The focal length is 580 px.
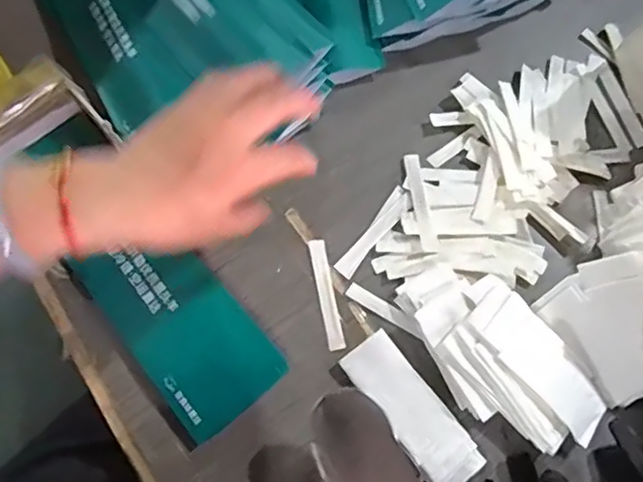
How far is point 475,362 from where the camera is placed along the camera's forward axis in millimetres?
439

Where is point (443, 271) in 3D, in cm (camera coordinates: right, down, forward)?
(9.9, 2.5, 47.1)

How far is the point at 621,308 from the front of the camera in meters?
0.441

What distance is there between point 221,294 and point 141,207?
0.523 feet

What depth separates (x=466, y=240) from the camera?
476mm

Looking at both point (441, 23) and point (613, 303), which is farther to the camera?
point (441, 23)

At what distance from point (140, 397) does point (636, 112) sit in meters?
0.492

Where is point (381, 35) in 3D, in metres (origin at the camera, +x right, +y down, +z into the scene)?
(0.054, -0.185, 0.522)

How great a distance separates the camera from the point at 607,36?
54.9cm

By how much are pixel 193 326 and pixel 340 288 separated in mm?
122

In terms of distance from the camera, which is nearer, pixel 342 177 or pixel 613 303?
pixel 613 303

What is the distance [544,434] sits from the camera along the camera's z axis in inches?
17.04

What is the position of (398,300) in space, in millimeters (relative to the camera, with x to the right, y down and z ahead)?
(63, 49, 475)

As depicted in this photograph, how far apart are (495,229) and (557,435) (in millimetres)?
165

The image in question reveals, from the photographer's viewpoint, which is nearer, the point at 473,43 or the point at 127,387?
the point at 127,387

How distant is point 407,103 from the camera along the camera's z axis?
0.531 m

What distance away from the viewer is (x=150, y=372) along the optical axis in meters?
0.451

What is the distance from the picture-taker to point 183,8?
0.466 meters

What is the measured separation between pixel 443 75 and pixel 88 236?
14.01 inches

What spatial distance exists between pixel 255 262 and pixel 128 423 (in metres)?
0.156

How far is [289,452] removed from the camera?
0.448 meters
